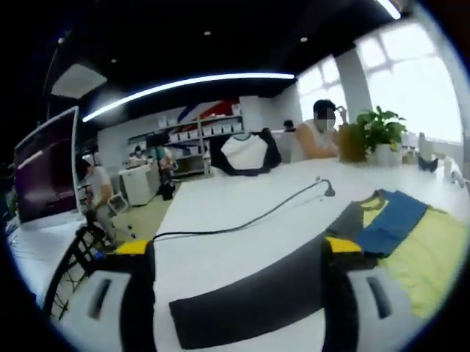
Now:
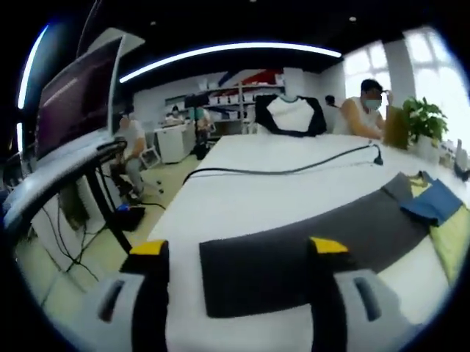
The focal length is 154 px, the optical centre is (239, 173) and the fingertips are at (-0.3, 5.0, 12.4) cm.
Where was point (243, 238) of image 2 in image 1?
[206, 295]
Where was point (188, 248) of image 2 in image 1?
[160, 308]
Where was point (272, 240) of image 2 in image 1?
[229, 295]
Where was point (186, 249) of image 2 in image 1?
[159, 309]
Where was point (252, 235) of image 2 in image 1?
[213, 291]
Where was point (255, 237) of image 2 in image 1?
[216, 293]
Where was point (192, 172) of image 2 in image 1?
[156, 236]
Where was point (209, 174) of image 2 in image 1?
[171, 237]
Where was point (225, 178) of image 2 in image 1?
[185, 240]
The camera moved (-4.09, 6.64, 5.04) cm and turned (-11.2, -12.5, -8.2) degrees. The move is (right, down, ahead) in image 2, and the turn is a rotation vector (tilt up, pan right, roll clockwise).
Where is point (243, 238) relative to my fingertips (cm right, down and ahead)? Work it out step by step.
Same point in image 1: (206, 295)
Lens distortion: too large to triangulate
Depth ≈ 15.5 cm
Right of the camera ≈ 0.4 cm
Down from the camera ≈ 7.0 cm
From the fingertips = (right, down, depth) - fingertips = (0.4, 7.0, 15.5) - (-0.3, 5.0, 12.4) = (0.7, 2.0, 3.1) cm
Would closing now pinch that exact spot? no
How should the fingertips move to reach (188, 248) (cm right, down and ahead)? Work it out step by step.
Same point in image 1: (160, 308)
Lens distortion: too large to triangulate
Depth ≈ 14.4 cm
Right of the camera ≈ -5.5 cm
Down from the camera ≈ 8.1 cm
From the fingertips = (right, down, depth) - fingertips = (-5.5, 8.1, 14.4) - (-0.3, 5.0, 12.4) = (-5.2, 3.1, 2.0) cm
Would closing now pinch that exact spot? no
